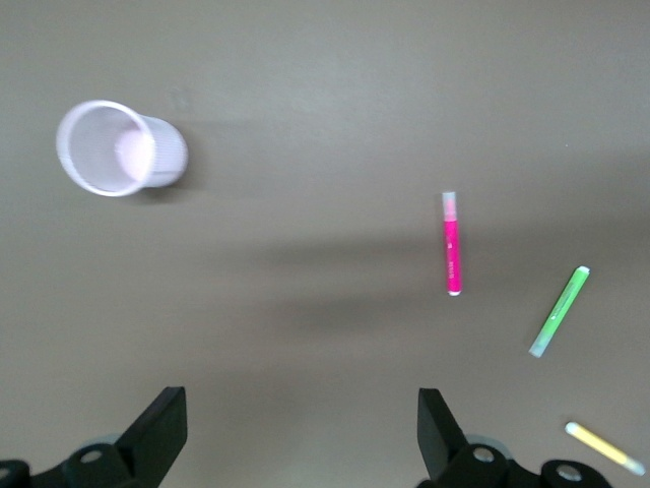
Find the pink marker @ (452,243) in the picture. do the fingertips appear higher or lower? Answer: lower
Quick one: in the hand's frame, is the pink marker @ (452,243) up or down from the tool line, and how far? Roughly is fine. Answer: up: 0.04 m
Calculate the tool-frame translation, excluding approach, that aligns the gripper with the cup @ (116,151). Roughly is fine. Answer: left: 0.24 m; up: 0.15 m
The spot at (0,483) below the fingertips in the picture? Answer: yes
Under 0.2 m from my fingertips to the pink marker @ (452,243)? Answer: no
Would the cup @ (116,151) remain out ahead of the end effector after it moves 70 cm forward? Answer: no
